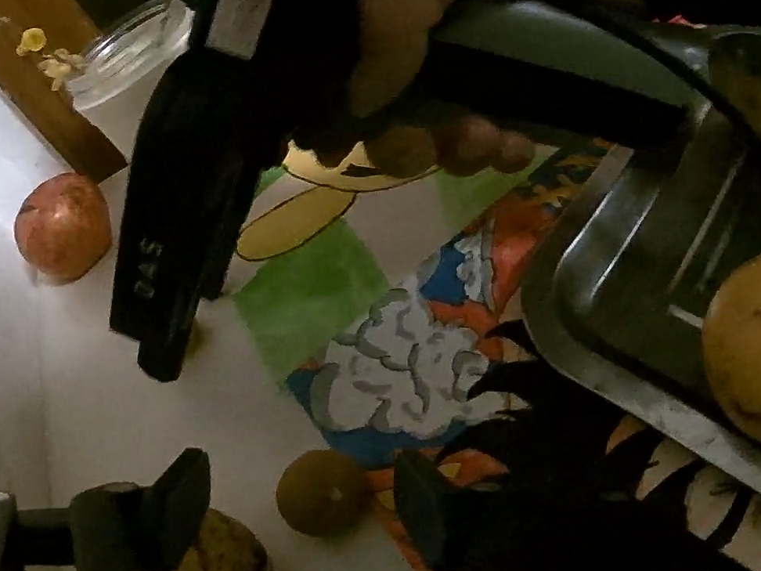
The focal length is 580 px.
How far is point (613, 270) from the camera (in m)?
0.18
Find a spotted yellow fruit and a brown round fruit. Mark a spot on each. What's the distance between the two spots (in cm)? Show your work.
Spotted yellow fruit: pixel (228, 566), depth: about 14.8 cm
Brown round fruit: pixel (323, 493), depth: about 16.5 cm
Difference across the image: about 3.1 cm
Depth difference = 16.5 - 14.8 = 1.7 cm
Straight-line distance = sqrt(difference across the image^2 + depth difference^2) = sqrt(3.1^2 + 1.7^2) = 3.5 cm
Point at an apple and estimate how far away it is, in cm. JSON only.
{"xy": [63, 227], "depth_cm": 32.7}
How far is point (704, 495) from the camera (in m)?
0.13
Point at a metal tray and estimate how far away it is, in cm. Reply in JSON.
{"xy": [647, 280], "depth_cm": 17.2}
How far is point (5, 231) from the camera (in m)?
0.38
